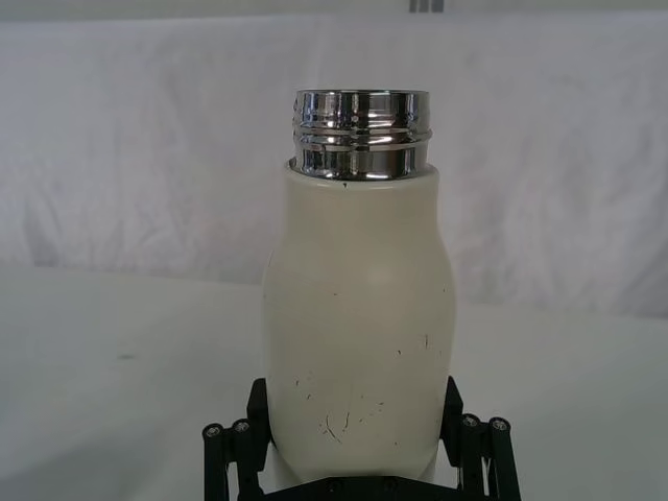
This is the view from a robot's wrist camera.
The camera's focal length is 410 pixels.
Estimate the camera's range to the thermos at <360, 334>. 0.116 metres
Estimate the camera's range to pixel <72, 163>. 0.570 metres
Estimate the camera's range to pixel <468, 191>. 0.486 metres
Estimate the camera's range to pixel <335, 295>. 0.114 metres
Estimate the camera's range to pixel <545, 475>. 0.271 metres
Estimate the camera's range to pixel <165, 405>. 0.329 metres
